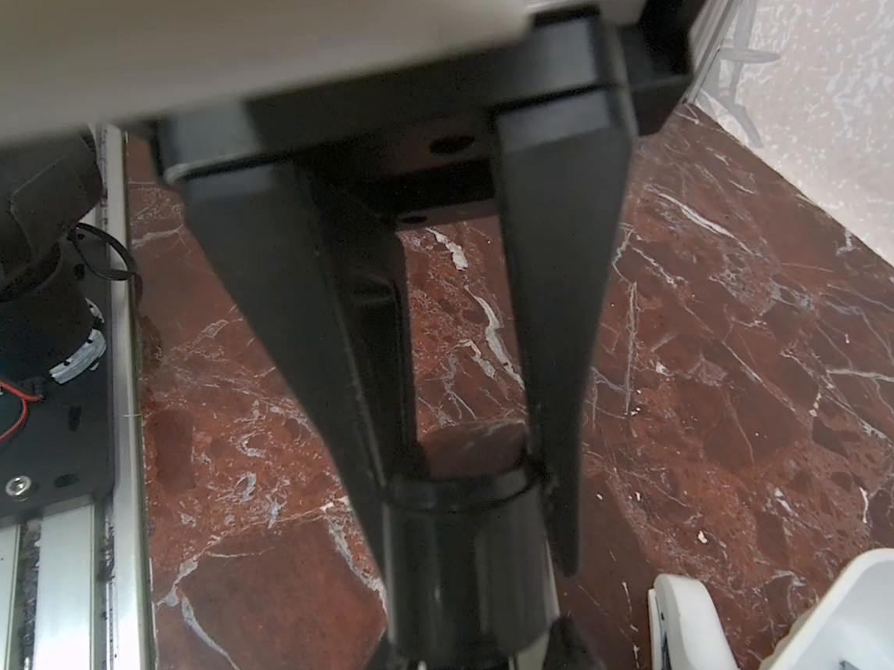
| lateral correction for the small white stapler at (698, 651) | right |
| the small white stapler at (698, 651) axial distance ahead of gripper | 92 millimetres |
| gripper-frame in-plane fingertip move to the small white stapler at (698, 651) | 105 millimetres to the right, 144 millimetres down |
